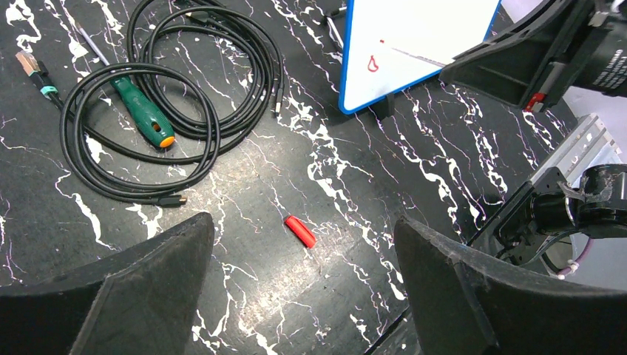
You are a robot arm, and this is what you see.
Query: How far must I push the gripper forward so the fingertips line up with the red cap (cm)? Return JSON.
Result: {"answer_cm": 10.8}
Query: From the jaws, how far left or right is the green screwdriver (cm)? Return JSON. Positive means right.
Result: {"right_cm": -15.1}
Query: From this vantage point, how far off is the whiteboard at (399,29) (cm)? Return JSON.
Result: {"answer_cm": 36.5}
